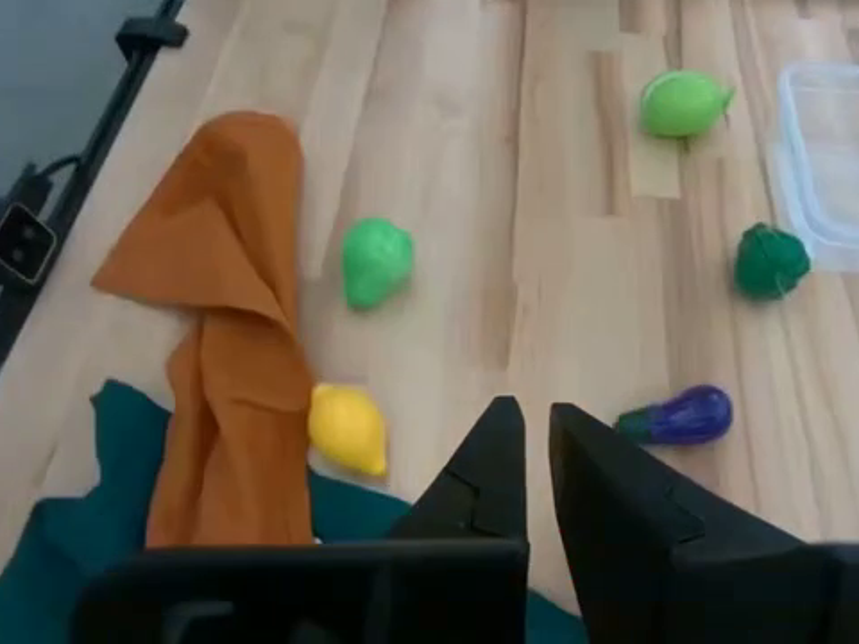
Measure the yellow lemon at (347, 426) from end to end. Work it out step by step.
Physical size ≈ 4.7 cm
Endpoints: (347, 387), (347, 467)
Size in the image = 467 - 387 = 80 px
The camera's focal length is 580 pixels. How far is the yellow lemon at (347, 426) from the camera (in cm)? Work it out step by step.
Distance from the camera = focal length * physical size / size in the image = 580 * 4.7 / 80 = 34.1 cm
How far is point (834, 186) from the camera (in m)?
0.488
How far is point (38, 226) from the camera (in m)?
0.402
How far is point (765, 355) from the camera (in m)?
0.411
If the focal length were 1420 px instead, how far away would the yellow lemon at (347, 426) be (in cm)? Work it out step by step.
Distance from the camera = focal length * physical size / size in the image = 1420 * 4.7 / 80 = 83.4 cm
